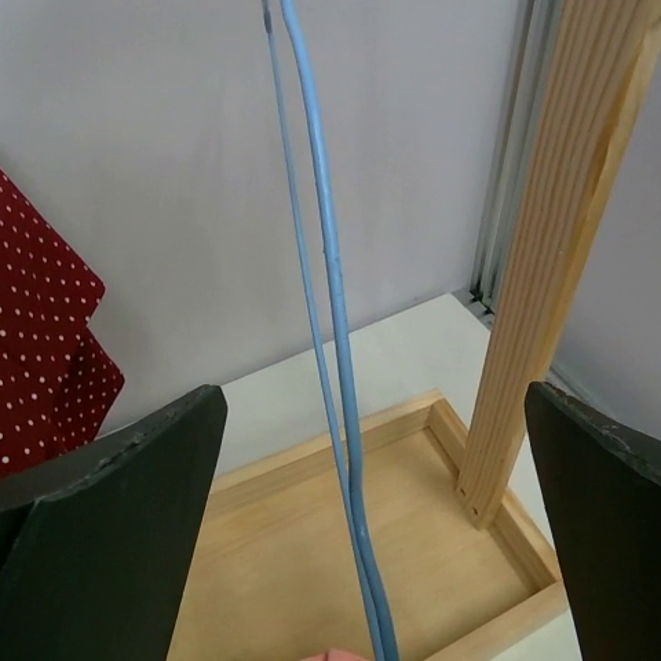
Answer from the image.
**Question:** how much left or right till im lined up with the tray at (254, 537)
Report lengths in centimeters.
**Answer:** left by 12.0 centimeters

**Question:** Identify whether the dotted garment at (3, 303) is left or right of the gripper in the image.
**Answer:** left

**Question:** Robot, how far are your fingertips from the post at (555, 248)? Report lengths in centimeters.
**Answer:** 18.0 centimeters

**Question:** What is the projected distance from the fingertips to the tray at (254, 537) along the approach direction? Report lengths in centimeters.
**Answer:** 9.2 centimeters

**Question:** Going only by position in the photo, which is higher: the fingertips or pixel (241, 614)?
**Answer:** the fingertips

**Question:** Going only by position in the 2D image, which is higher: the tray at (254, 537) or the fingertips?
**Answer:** the fingertips

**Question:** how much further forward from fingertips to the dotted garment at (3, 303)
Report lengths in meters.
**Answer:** 0.110 meters

